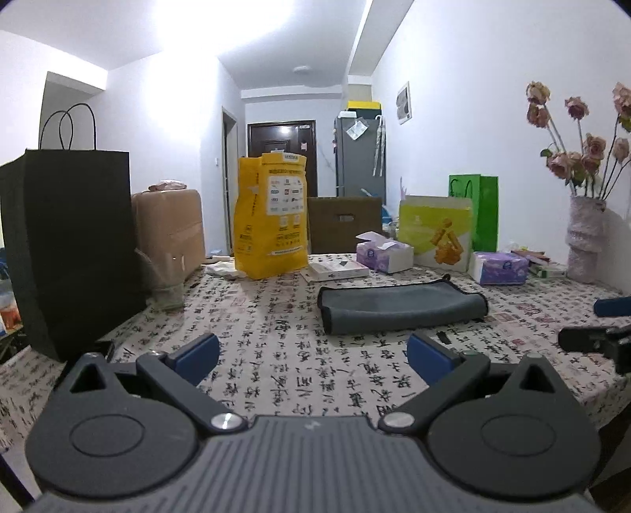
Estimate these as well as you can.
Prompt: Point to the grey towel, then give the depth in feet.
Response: (400, 305), 1.6 feet

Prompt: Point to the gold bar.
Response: I can't tell, because I don't see any gold bar.

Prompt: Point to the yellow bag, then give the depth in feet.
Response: (272, 213), 2.3 feet

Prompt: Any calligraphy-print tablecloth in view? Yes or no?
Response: yes

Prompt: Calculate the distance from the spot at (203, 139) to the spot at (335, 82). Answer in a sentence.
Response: In the real scene, the spot at (203, 139) and the spot at (335, 82) are separated by 8.2 feet, point to point.

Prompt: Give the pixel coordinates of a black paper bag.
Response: (75, 245)

